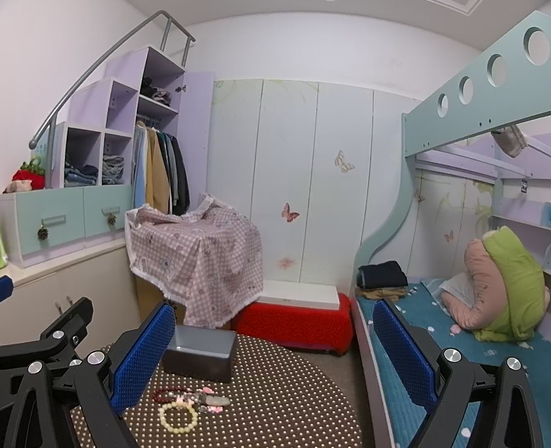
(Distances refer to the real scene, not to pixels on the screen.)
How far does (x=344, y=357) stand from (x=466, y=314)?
84.6 centimetres

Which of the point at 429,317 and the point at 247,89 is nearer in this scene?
the point at 429,317

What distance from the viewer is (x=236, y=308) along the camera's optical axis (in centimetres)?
139.0

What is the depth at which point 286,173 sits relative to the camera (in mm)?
1726

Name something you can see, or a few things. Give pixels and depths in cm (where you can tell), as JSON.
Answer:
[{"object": "red stool", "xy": [296, 324], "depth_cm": 148.0}, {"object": "yellow bracelet", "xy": [178, 417]}]

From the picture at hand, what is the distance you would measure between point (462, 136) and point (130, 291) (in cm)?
175.5

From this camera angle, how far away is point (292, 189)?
1736 mm

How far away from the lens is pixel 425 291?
1.519 meters

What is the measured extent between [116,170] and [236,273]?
2.993 feet

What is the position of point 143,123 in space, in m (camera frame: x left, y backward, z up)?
(0.858, -1.389, 0.671)

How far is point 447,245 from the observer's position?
5.168ft

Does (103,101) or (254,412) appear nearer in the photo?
(254,412)

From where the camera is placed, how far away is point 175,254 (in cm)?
107.8

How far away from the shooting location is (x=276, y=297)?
152.6cm

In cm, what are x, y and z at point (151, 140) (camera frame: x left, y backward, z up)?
(75.0, -133.6, 51.2)

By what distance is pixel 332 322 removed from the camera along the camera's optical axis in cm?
144.3

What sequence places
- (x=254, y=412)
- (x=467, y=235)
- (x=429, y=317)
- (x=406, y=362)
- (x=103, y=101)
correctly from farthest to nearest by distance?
(x=467, y=235) > (x=429, y=317) > (x=103, y=101) > (x=254, y=412) > (x=406, y=362)

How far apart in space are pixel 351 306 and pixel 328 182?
2.867ft
